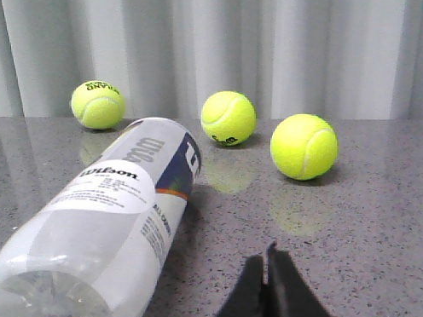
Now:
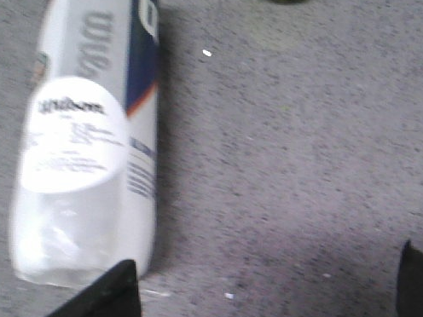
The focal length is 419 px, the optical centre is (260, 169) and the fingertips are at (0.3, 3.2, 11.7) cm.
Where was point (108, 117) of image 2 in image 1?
[139, 182]
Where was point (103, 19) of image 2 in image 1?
[156, 142]
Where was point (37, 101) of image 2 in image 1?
[81, 173]
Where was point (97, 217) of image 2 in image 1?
[100, 233]
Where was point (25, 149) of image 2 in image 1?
[56, 196]
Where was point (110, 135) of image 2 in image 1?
[137, 192]
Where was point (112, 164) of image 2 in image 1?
[130, 207]
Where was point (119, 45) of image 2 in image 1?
[164, 155]
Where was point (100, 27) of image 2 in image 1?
[152, 144]
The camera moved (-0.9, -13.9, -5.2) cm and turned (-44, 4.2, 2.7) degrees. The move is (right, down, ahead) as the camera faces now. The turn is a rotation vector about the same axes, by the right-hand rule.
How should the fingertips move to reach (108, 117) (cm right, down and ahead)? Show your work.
Match in image 1: (139, 182)
Lens distortion: small
Corrected for the turn = (139, 182) rotated by (44, -4.2, -2.7) degrees = (46, -207)
Disparity in y = -207 - 117 = -324 px
Pixels from centre = -207 - 169 = -376 px
Depth = (focal length · move down - pixels from centre · move ahead) / disparity = (419 · (-13.9) - (-376) · (-5.2)) / (-324) = (-5824.1 - 1955.2) / (-324) = -7779.3 / (-324) = 24.0 cm
Right of the camera = (x - centre x) · depth / focal length = (108 - 260) · 24.0 / 419 = -8.7 cm
Down from the camera = (y - centre y) · depth / focal length = (117 - 169) · 24.0 / 419 = -3.0 cm
From the fingertips = (right, down, depth) - fingertips = (-8.7, -3.0, 24.0) - (0.3, 3.2, 11.7) = (-9.0, -6.2, 12.3) cm
Is that point where the fingertips would close? no
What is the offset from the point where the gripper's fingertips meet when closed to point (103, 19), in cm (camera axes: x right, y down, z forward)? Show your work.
Match in image 1: (156, 142)
Lens distortion: small
Corrected for the turn = (156, 142) rotated by (44, -4.2, -2.7) degrees = (49, -289)
Disparity in y = -289 - 19 = -308 px
Pixels from centre = -289 - 169 = -458 px
Depth = (focal length · move down - pixels from centre · move ahead) / disparity = (419 · (-13.9) - (-458) · (-5.2)) / (-308) = (-5824.1 - 2381.6) / (-308) = -8205.7 / (-308) = 26.6 cm
Right of the camera = (x - centre x) · depth / focal length = (103 - 260) · 26.6 / 419 = -10.0 cm
Down from the camera = (y - centre y) · depth / focal length = (19 - 169) · 26.6 / 419 = -9.5 cm
From the fingertips = (right, down, depth) - fingertips = (-10.0, -9.5, 26.6) - (0.3, 3.2, 11.7) = (-10.3, -12.7, 14.9) cm
Is that point where the fingertips would close? no
